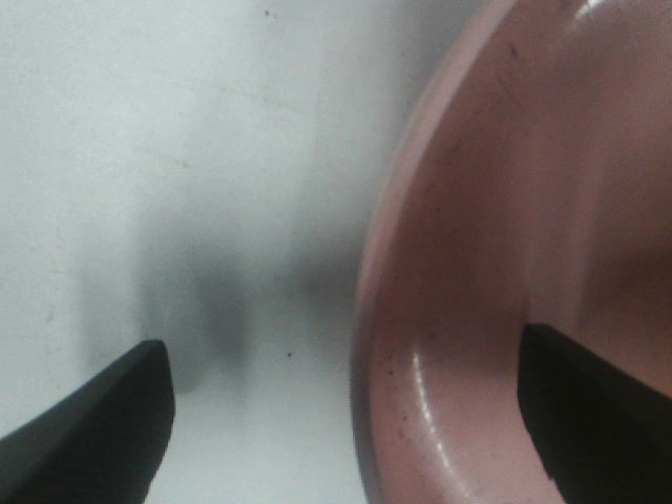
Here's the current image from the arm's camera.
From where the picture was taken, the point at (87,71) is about 11.4 centimetres away.
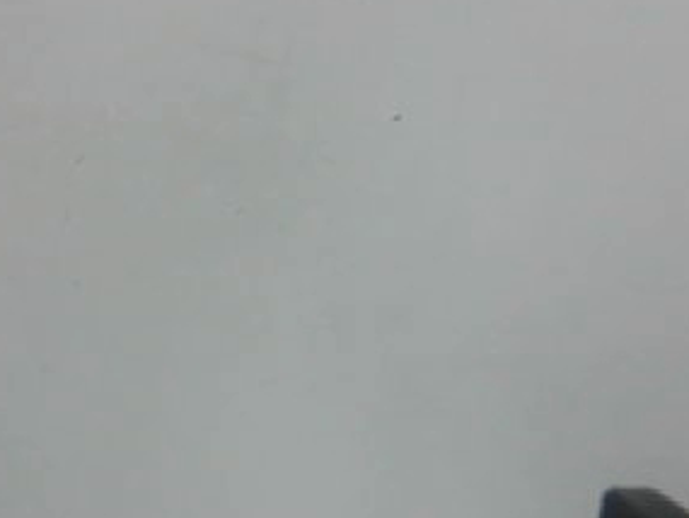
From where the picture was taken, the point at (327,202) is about 39.8 centimetres away.
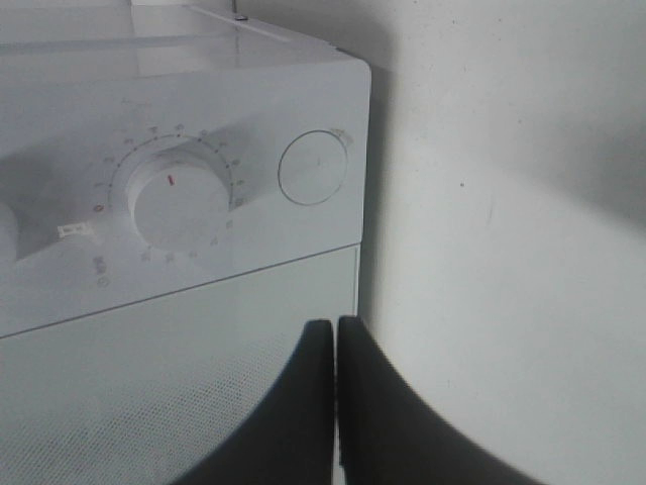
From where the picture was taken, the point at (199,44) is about 23.9 centimetres away.
